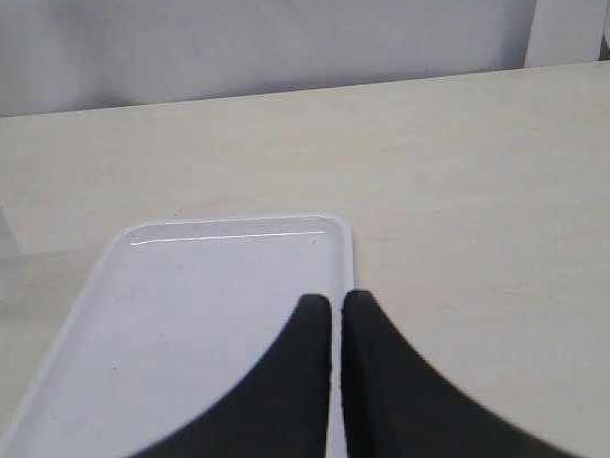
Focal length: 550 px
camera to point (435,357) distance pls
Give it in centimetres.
Approx. 34.0cm

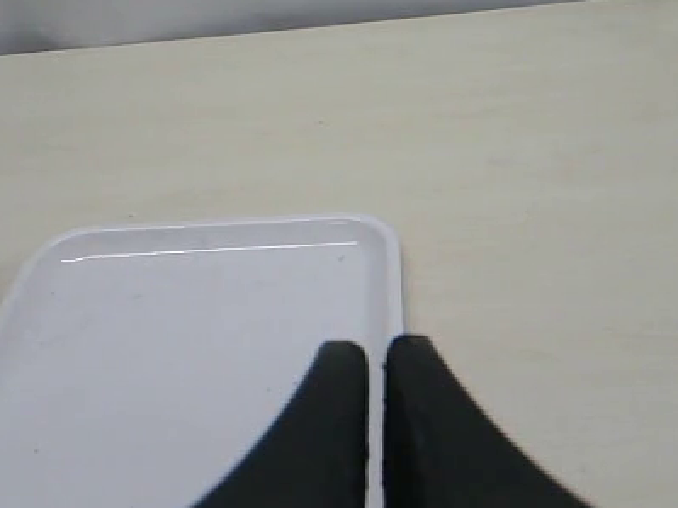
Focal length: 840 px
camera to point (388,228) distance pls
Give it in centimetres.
Approx. 44.4cm

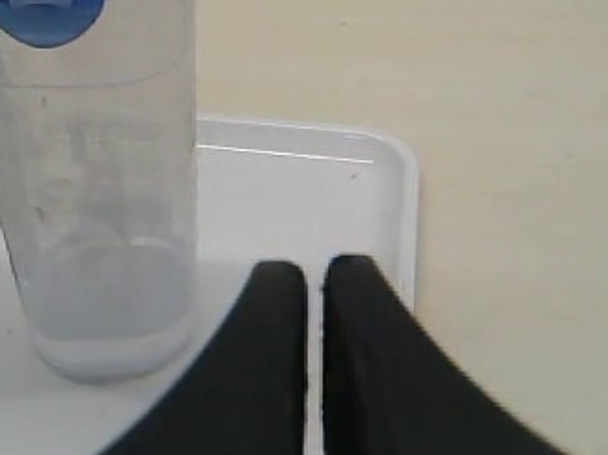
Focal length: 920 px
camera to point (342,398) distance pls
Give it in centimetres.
Approx. 9.9cm

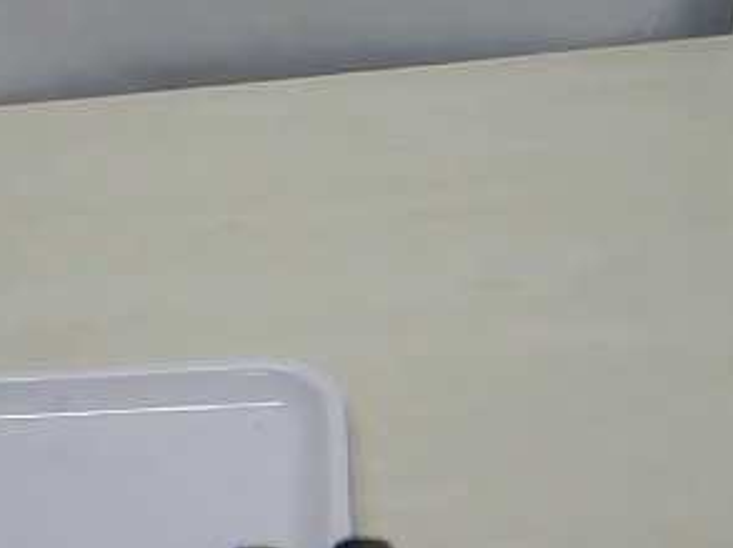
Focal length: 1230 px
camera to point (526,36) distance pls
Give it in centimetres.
Approx. 73.2cm

